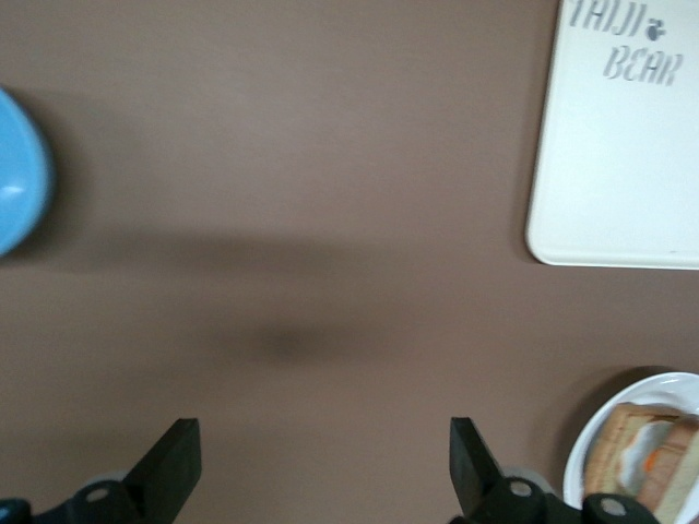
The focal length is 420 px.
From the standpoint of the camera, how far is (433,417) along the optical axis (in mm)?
429

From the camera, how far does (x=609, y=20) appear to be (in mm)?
381

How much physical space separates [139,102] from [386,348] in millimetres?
291

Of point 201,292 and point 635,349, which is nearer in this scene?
point 201,292

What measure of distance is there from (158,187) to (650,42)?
0.46 m

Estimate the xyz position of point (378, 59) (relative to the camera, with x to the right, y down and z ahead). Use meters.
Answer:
(0.021, -0.171, 0.346)

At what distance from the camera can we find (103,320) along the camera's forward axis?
341mm

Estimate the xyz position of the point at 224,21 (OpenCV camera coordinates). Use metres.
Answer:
(-0.097, -0.185, 0.316)

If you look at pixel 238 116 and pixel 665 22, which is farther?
pixel 665 22

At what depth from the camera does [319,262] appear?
37.0cm

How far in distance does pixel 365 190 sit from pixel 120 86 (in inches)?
7.97

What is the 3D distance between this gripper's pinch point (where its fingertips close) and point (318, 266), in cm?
21.7

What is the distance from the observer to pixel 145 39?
1.009 feet

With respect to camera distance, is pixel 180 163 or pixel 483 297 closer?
pixel 180 163

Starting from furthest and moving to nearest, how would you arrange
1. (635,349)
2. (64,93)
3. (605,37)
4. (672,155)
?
(635,349), (672,155), (605,37), (64,93)

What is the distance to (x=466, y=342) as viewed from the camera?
419 millimetres

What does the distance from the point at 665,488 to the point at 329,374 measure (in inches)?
13.89

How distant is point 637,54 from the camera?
1.291 ft

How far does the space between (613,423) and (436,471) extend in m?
0.19

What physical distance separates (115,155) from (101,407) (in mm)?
209

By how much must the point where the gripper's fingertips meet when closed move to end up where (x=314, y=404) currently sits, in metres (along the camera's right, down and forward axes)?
(-0.026, 0.067, 0.233)

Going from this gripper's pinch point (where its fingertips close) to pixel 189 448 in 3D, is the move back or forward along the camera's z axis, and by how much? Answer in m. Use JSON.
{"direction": "back", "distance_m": 0.023}

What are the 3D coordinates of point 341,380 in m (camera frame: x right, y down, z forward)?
(-0.011, 0.107, 0.398)

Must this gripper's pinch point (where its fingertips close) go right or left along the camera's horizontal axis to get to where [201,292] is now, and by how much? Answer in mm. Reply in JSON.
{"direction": "left", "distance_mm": 117}

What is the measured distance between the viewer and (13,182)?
294mm

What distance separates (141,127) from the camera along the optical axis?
0.32 m

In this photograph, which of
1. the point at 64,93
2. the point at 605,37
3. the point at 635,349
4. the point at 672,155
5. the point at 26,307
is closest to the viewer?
the point at 64,93
